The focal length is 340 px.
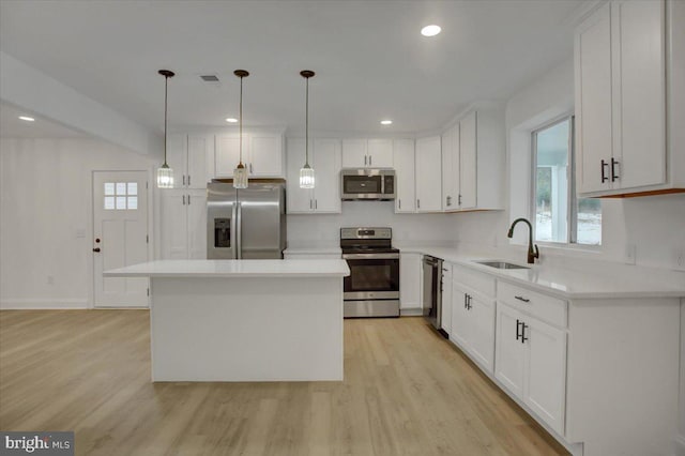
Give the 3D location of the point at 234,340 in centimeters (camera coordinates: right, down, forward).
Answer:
(-85, 89, 267)

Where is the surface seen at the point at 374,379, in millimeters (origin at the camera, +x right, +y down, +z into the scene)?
(253, 1213, 2709)

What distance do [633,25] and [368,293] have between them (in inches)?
135

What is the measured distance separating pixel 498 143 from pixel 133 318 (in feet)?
16.0

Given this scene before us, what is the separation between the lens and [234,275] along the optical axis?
7.89ft

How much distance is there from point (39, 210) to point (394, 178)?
16.5ft

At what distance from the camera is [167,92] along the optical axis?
3188mm

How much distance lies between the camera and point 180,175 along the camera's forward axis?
171 inches

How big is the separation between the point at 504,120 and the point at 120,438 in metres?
4.09

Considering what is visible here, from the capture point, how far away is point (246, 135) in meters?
4.32

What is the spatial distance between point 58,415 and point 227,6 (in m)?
2.77

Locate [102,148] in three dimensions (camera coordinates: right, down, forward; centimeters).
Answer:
(-343, -114, 482)

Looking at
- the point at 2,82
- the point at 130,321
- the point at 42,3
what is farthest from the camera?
the point at 130,321

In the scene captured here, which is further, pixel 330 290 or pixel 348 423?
pixel 330 290

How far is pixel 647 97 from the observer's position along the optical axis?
1.63 metres

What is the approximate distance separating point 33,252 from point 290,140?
157 inches

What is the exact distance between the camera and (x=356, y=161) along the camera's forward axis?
4.65m

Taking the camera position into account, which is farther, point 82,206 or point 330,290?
point 82,206

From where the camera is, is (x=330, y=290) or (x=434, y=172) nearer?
(x=330, y=290)

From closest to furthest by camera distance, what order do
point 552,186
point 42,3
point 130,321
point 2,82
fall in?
point 42,3
point 2,82
point 552,186
point 130,321

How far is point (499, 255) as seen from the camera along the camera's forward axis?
3617 millimetres

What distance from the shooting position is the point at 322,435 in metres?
2.01

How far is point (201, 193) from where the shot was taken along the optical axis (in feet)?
14.4
